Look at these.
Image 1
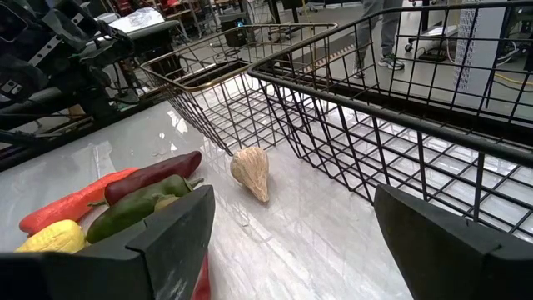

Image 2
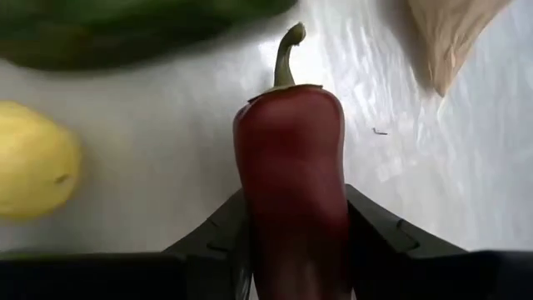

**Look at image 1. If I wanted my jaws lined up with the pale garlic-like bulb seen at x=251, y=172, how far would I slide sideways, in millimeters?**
30 mm to the left to line up with the pale garlic-like bulb seen at x=251, y=172.

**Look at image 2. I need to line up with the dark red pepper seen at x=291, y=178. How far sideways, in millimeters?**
Something like 4 mm to the left.

